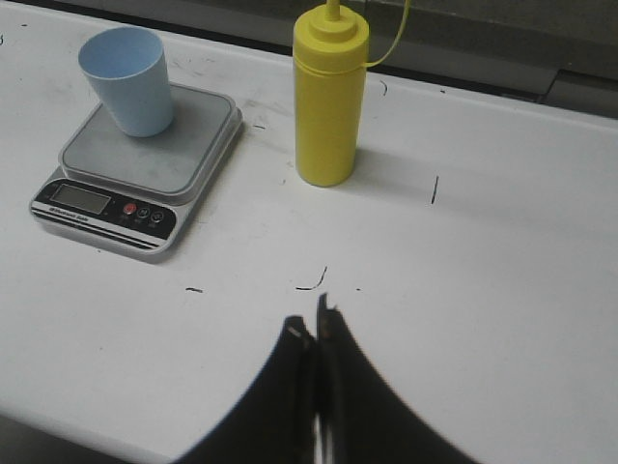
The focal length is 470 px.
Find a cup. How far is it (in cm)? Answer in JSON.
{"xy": [121, 60], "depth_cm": 45.6}
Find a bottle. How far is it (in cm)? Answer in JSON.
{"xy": [331, 34], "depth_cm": 36.2}
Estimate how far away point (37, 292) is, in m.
0.424
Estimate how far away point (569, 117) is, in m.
0.558
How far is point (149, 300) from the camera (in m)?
0.421
